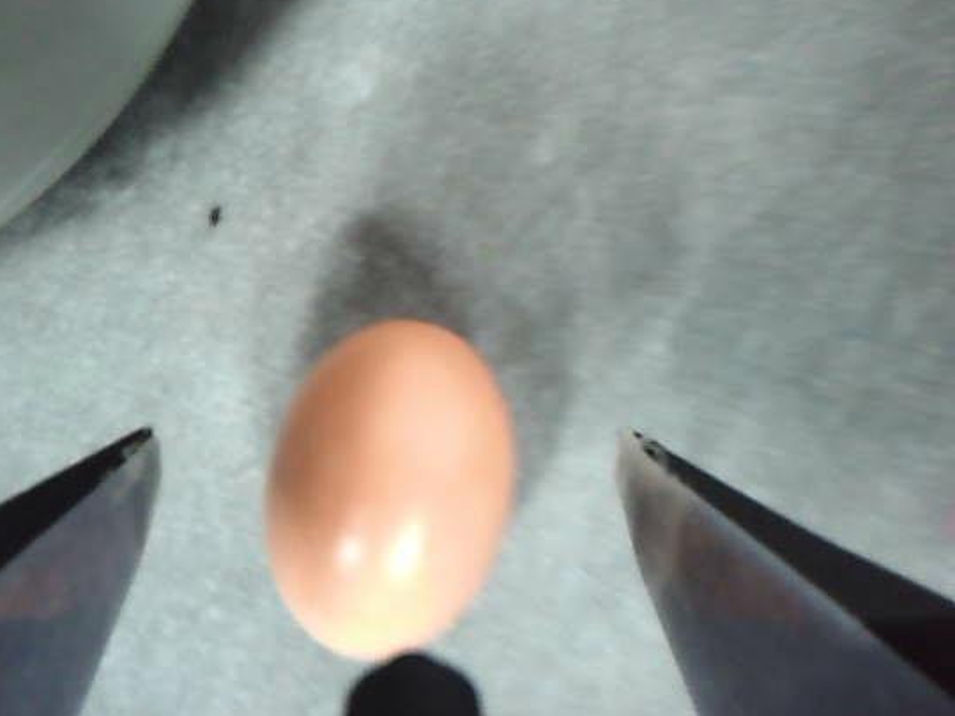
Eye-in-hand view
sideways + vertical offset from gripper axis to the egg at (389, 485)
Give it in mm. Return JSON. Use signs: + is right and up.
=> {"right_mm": -2, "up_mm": -1}
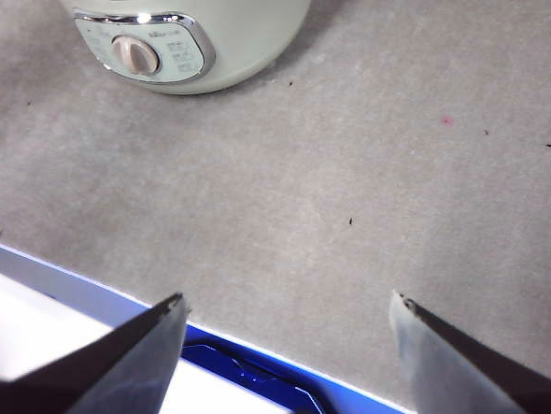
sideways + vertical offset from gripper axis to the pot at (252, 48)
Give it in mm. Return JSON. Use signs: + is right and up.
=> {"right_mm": -39, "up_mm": 82}
